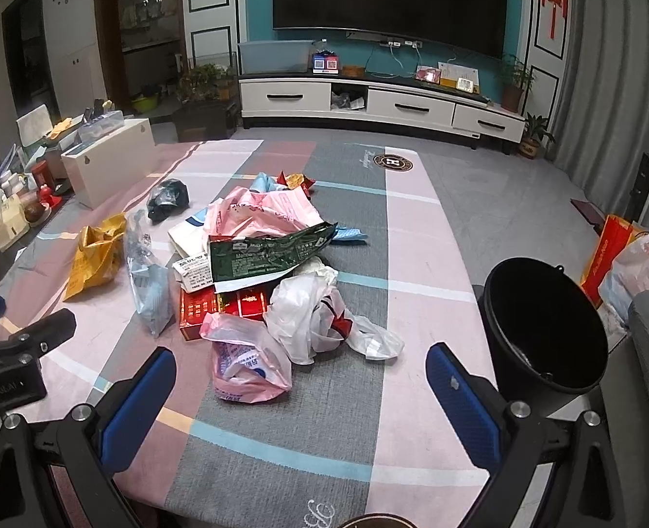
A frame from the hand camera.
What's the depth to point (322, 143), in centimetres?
64.7 cm or so.
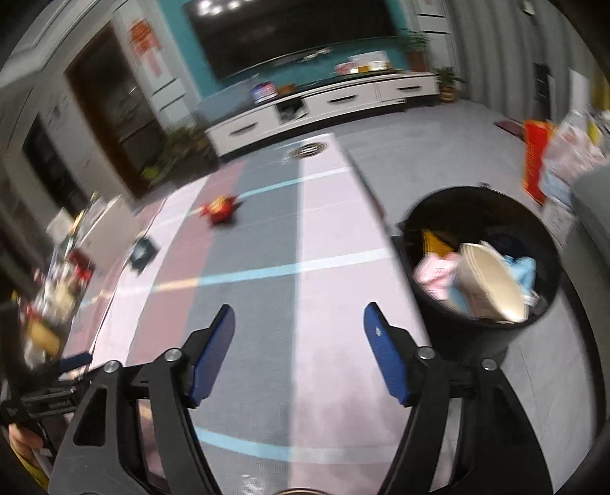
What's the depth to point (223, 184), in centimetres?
53.8 cm or so.
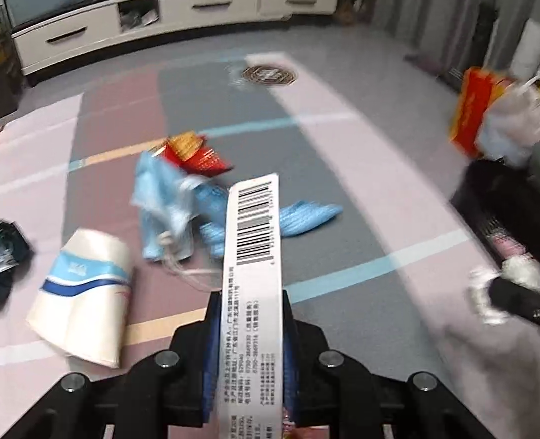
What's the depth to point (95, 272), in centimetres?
18.0 cm or so.
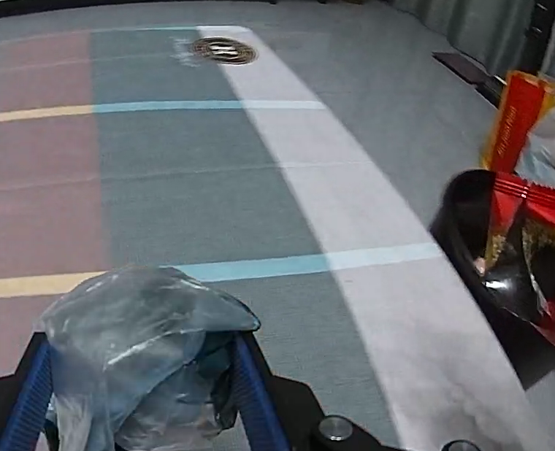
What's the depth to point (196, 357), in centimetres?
11.0 cm or so.
